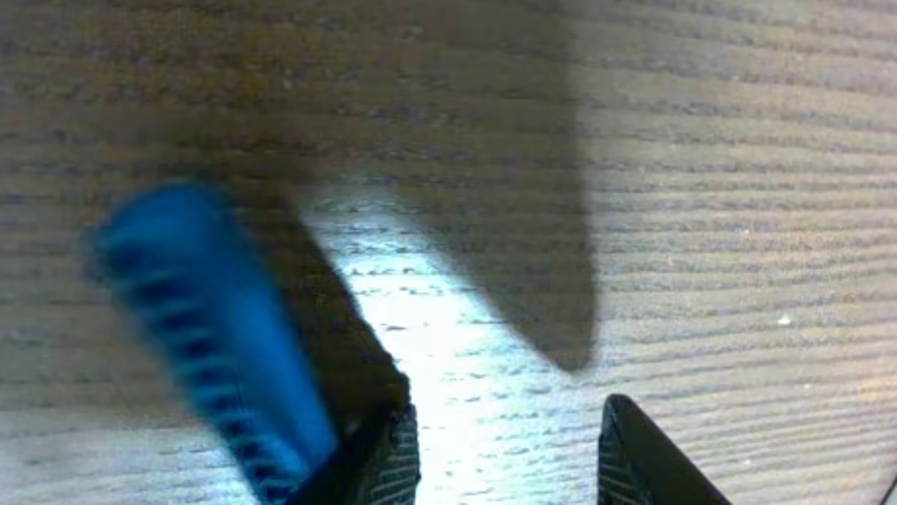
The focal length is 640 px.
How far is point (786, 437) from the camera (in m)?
0.130
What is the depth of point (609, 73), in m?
0.080
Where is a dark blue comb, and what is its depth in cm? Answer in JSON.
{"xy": [180, 260], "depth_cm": 7.2}
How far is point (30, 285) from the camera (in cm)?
7.0
